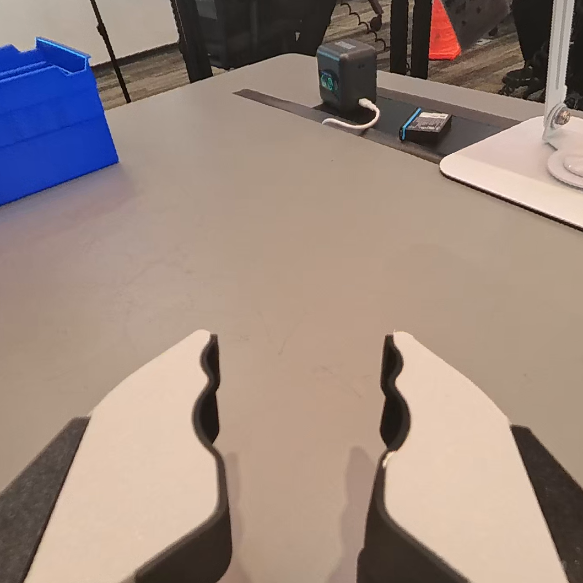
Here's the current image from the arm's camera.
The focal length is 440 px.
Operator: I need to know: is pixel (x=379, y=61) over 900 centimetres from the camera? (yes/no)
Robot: no
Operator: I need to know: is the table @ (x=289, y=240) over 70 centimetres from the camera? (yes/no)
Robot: no
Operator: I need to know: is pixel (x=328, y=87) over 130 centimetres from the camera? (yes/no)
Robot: no
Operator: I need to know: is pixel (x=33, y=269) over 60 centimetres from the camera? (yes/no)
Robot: no
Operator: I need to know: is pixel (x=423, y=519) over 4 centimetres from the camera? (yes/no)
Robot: yes
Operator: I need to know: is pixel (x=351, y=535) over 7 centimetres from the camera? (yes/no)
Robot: yes
